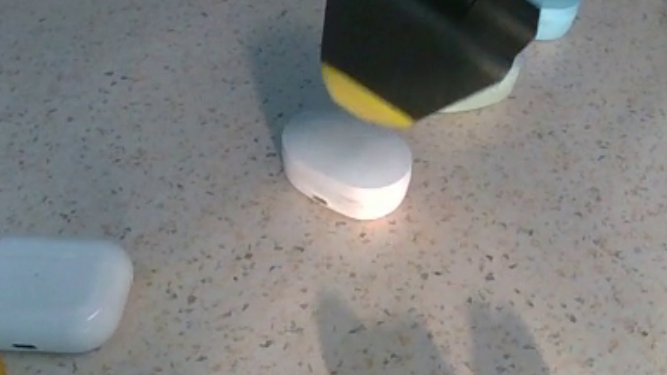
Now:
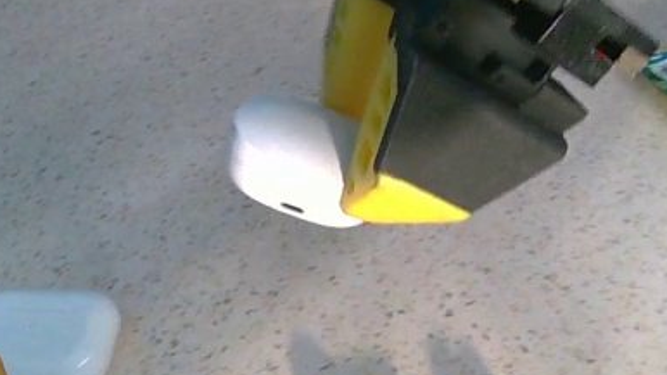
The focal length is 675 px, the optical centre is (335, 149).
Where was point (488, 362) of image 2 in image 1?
[532, 330]
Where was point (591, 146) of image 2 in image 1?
[642, 103]
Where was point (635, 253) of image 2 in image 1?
out of view
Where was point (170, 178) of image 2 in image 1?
[188, 123]
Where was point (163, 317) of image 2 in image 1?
[179, 270]
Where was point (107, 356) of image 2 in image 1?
[119, 311]
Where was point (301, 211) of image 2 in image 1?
moved
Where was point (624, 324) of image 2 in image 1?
out of view
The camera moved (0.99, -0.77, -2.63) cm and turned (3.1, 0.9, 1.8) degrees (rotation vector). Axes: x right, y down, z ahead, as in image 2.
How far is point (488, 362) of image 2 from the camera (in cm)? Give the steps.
Same point in image 1: (532, 330)
Lens distortion: small
Without the rotation = (532, 330) rotated by (-3.1, -0.9, -1.8) degrees = (530, 363)
Shift in x = 530 − 488 = 42 px
Pixels from centre = 530 − 335 = 195 px
Depth = (focal length × move right − pixels from centre × move ahead) / shift = (675 × 0.99 − 195 × (-2.63)) / 42 = (668.25 − (-512.85)) / 42 = 1181.1 / 42 = 28.1 cm
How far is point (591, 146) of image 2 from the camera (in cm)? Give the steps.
Same point in image 1: (642, 103)
Lens distortion: small
Without the rotation = (642, 103) rotated by (-3.1, -0.9, -1.8) degrees = (628, 130)
Shift in x = 628 − 591 = 37 px
Pixels from centre = 628 − 335 = 293 px
Depth = (focal length × move right − pixels from centre × move ahead) / shift = (675 × 0.99 − 293 × (-2.63)) / 37 = (668.25 − (-770.59)) / 37 = 1438.84 / 37 = 38.9 cm
